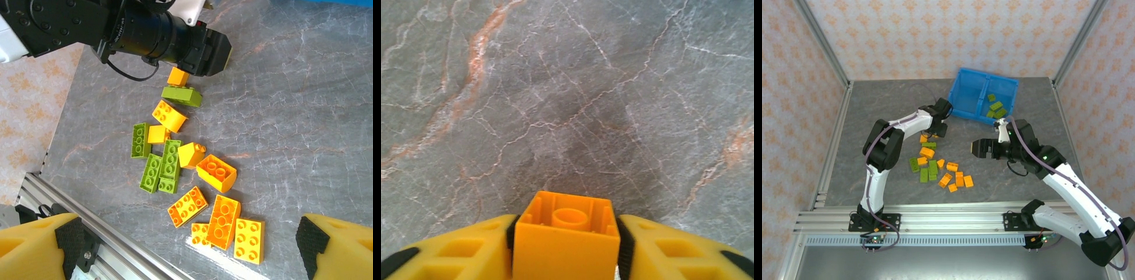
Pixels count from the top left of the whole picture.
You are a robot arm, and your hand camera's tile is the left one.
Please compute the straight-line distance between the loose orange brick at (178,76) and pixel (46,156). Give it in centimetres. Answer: 48 centimetres.
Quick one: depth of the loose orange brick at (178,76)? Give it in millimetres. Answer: 409 millimetres.
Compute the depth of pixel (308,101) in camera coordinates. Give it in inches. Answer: 12 inches.
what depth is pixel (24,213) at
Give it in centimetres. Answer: 41 centimetres.
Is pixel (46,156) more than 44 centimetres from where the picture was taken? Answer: Yes.
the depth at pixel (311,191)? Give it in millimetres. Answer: 270 millimetres.
